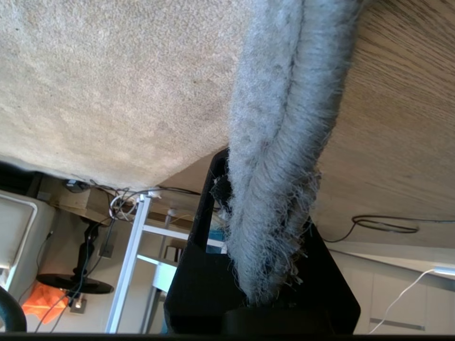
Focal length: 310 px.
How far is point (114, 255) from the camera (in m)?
2.094
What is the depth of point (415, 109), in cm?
32.9
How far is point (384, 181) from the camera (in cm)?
56.3
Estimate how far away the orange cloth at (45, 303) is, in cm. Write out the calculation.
Physical size ≈ 20.3 cm
Edge pixels: (37, 316), (55, 288)
Size in pixels = √((55 - 37)² + (316 - 288)²) = 33 px
Distance from the camera = focal length × physical size / size in pixels = 310 × 20.3 / 33 = 190.7 cm
